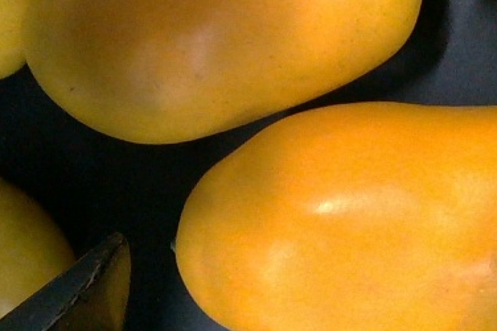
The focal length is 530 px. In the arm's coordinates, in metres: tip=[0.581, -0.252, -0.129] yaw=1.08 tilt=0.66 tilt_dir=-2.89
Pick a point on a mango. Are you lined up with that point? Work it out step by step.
Mango: at (420, 226)
Going straight down, the gripper lands at: (357, 248)
Gap right in the image ≈ 0.012 m
Gap up in the image ≈ 0.005 m
Image right, in the arm's axes = (cos(yaw), sin(yaw)) = (cos(1.08), sin(1.08)) = (0.471, 0.882)
Image up, in the arm's axes = (-sin(yaw), cos(yaw)) = (-0.882, 0.471)
Move = gap right · image right + gap up · image up = 0.012 · (0.471, 0.882) + 0.005 · (-0.882, 0.471) = (0.001, 0.013) m
New position = tip + move = (0.581, -0.252) + (0.001, 0.013) = (0.582, -0.239) m
Distance to move = √(0.001² + 0.013²) = 0.013 m
Lined up (within 0.02 m)? 0.013 < 0.02, so yes
